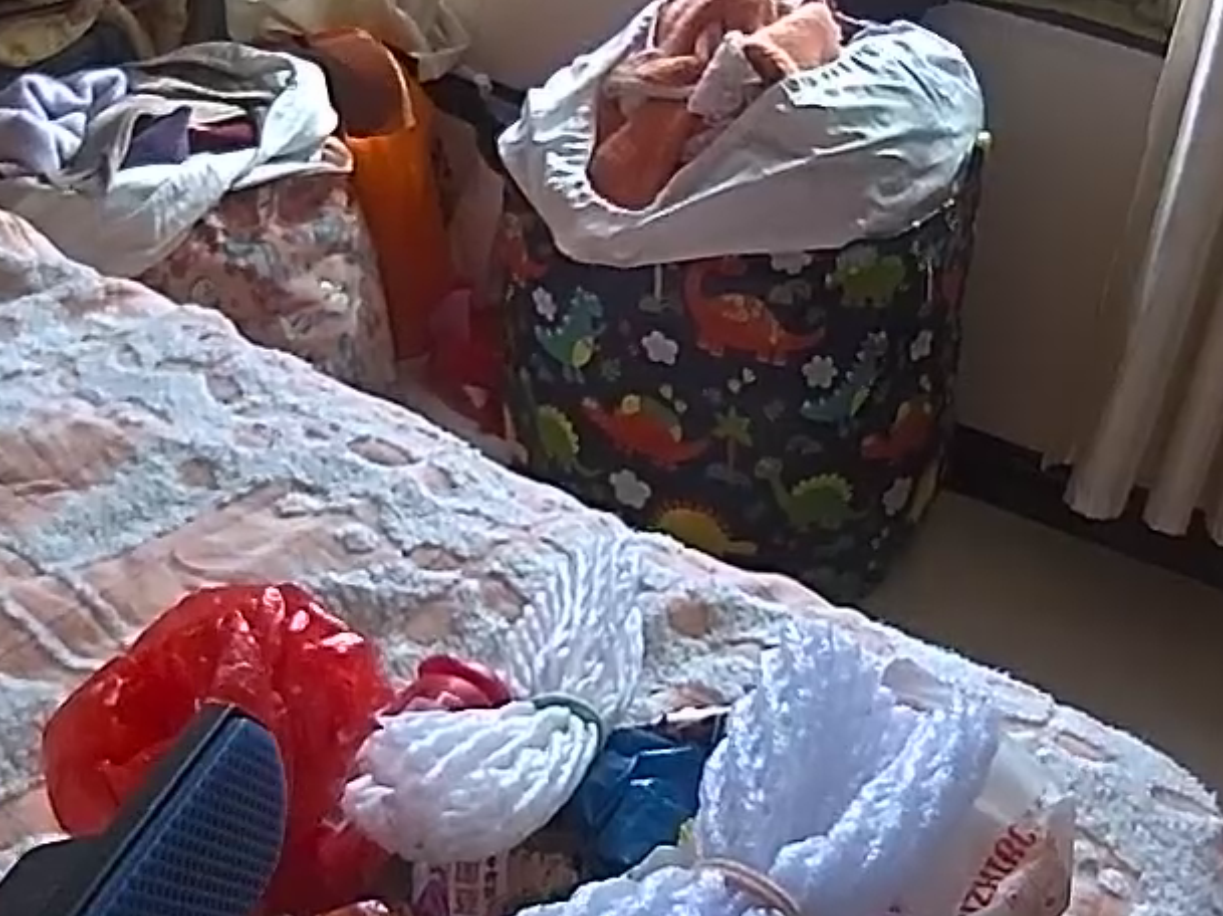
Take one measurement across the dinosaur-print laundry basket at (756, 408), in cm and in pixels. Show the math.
Real span: about 50.5 cm
Opposite edges: (506, 394), (955, 370)
Apparent span = sqrt((955 - 506)^2 + (394 - 370)^2) = 450 px
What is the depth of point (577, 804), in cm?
29.9
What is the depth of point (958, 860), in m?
0.270
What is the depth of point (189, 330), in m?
0.557
